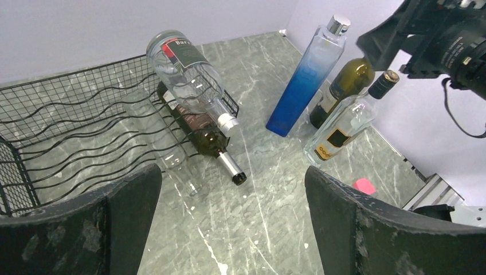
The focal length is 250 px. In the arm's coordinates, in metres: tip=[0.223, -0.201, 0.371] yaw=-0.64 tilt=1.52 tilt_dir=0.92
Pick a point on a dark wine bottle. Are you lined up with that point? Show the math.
Dark wine bottle: pixel (208, 140)
Where the gripper would land if lowered vertically: (184, 266)
Gap right in the image ≈ 0.011 m
Gap up in the image ≈ 0.225 m
Image right, in the arm's axes = (cos(yaw), sin(yaw)) = (cos(-0.64), sin(-0.64)) = (0.802, -0.597)
Image up, in the arm's axes = (-sin(yaw), cos(yaw)) = (0.597, 0.802)
Move = gap right * image right + gap up * image up = 0.011 * (0.802, -0.597) + 0.225 * (0.597, 0.802) = (0.143, 0.174) m
New position = tip + move = (0.223, -0.201) + (0.143, 0.174) = (0.366, -0.027) m
Distance to move = sqrt(0.143^2 + 0.174^2) = 0.225 m
Lined up (within 0.02 m)? 0.225 >= 0.02, so no
